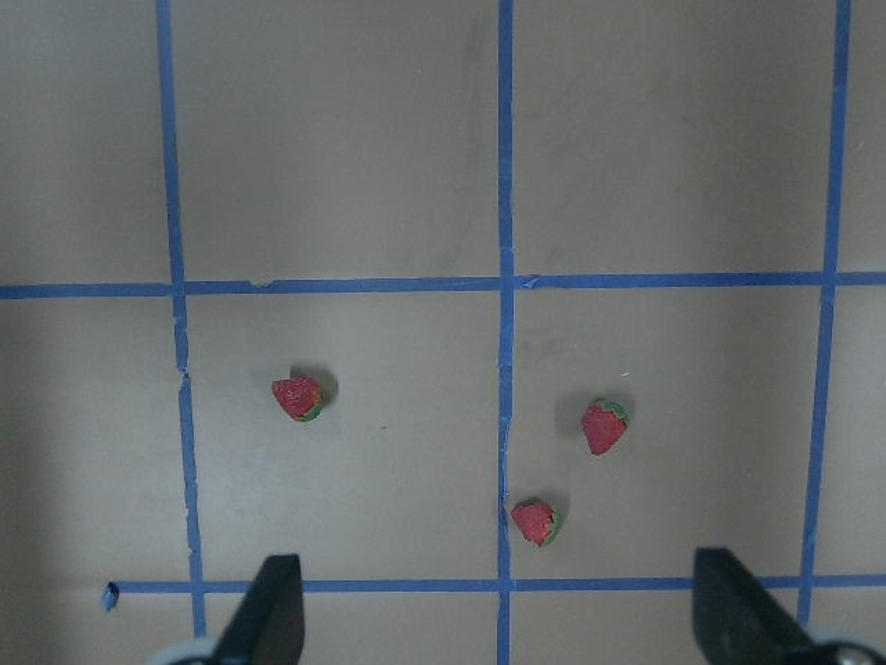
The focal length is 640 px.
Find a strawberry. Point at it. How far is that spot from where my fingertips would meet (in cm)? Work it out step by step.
Where the fingertips would meet: at (493, 566), depth ≈ 16.0 cm
Strawberry: at (604, 421), depth ≈ 46.2 cm
Ahead = object depth − fingertip depth = 46.2 − 16.0 = 30.2 cm
Right of the fingertips ≈ 10.2 cm
Down from the fingertips ≈ 0.5 cm
Total distance = √(ahead² + right² + down²) = √(30.2² + 10.2² + 0.5²) = 31.9 cm
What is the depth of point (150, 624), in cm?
51.4
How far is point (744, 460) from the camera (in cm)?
49.3
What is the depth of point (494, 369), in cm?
48.6
